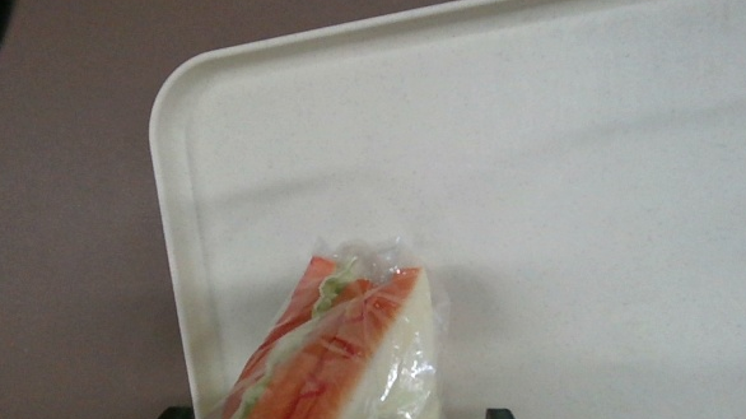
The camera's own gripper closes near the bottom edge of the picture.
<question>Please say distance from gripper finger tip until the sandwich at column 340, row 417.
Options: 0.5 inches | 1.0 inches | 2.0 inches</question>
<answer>1.0 inches</answer>
